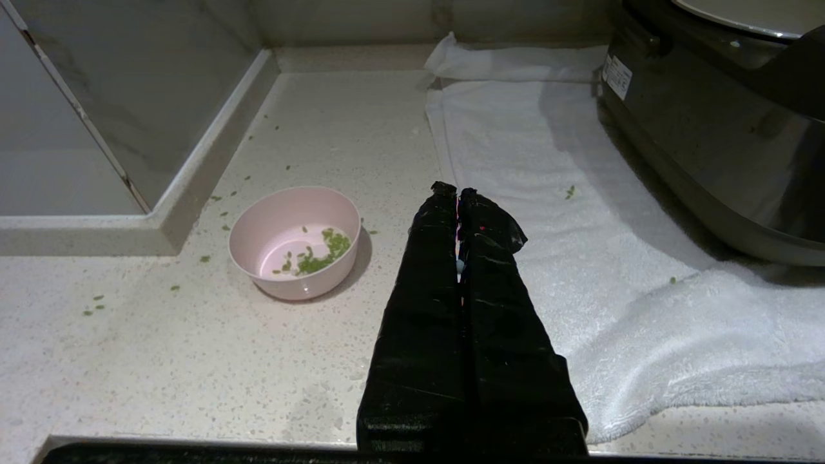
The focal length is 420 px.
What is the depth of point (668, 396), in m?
0.30
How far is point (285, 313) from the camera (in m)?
0.37
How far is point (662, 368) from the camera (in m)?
0.32
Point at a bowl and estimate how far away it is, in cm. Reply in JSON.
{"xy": [296, 224], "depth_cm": 43.4}
